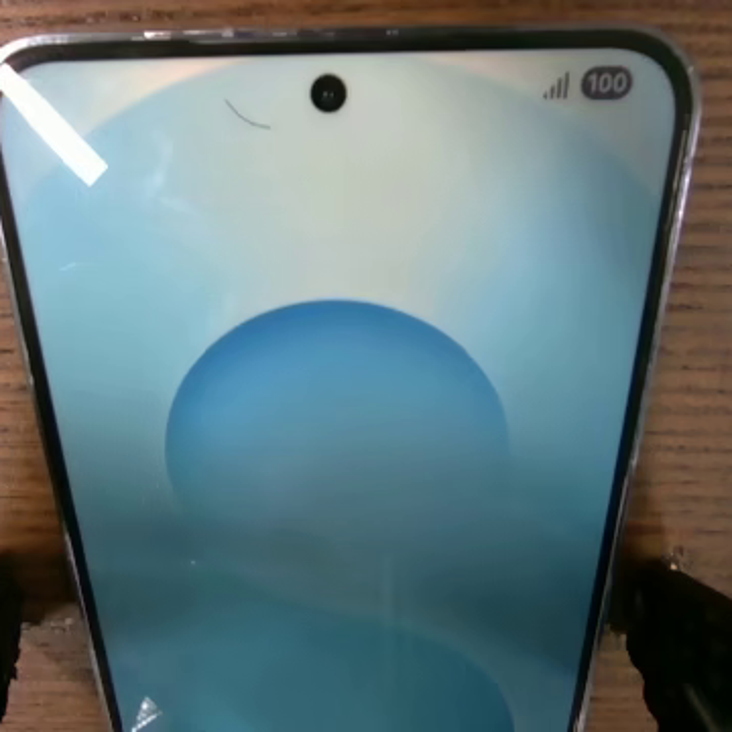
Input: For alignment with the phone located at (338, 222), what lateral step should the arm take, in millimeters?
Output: right by 1
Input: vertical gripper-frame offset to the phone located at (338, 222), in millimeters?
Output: up by 55
